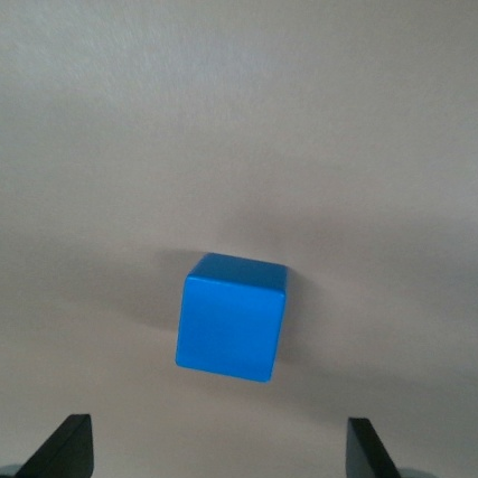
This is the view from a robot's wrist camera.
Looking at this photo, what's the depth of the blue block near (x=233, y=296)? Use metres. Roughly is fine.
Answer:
0.21 metres
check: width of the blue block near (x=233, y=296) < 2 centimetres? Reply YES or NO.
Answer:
NO
